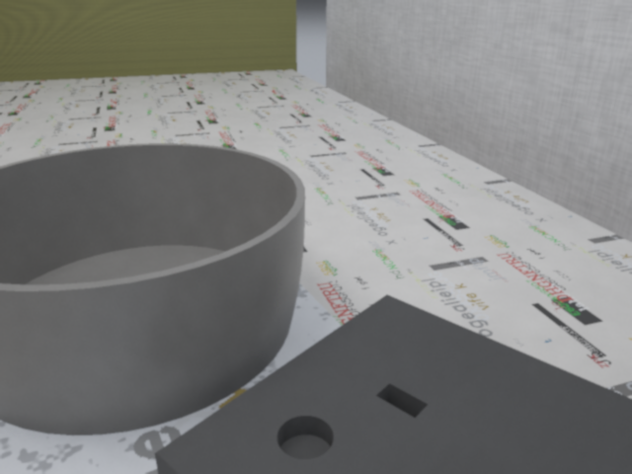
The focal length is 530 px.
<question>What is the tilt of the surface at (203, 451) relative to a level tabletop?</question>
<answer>0°</answer>
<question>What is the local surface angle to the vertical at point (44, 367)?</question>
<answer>6°</answer>
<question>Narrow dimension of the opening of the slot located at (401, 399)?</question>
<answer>11 millimetres</answer>
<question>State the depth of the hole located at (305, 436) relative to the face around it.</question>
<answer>12 millimetres</answer>
